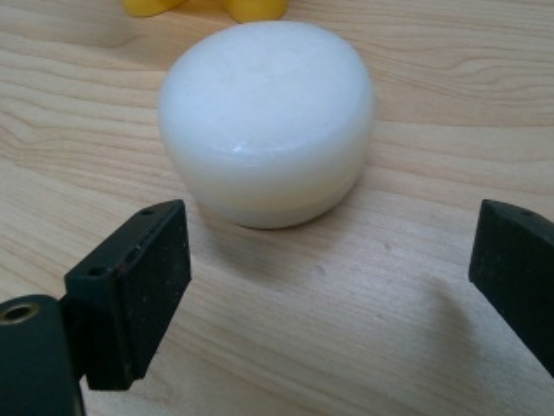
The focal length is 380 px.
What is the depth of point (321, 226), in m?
0.12
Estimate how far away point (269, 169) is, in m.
0.10
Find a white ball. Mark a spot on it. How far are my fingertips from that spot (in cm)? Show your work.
Where the fingertips would meet: pixel (328, 236), depth: about 11.2 cm
White ball: pixel (267, 94), depth: about 10.4 cm
Ahead = object depth - fingertip depth = 10.4 - 11.2 = -0.8 cm
Right of the fingertips: about -1.7 cm
Down from the fingertips: about -4.0 cm
Straight-line distance = sqrt(ahead^2 + right^2 + down^2) = sqrt((-0.8)^2 + (-1.7)^2 + (-4.0)^2) = 4.4 cm
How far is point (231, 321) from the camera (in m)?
0.11
